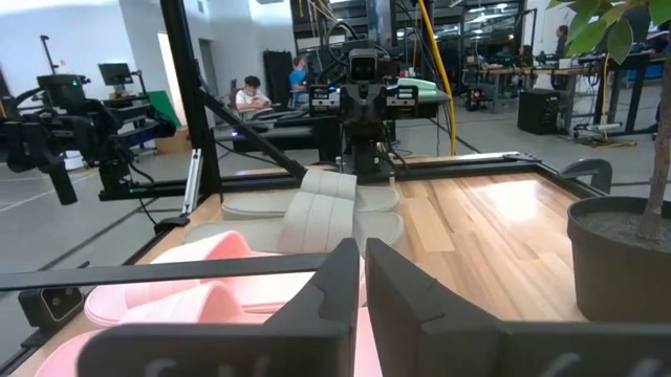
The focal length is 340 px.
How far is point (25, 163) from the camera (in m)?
0.623
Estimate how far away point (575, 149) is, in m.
3.771
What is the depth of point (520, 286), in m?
0.380
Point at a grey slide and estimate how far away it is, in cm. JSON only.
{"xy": [320, 221], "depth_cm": 36.1}
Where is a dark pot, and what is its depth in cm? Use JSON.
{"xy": [623, 271], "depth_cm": 27.0}
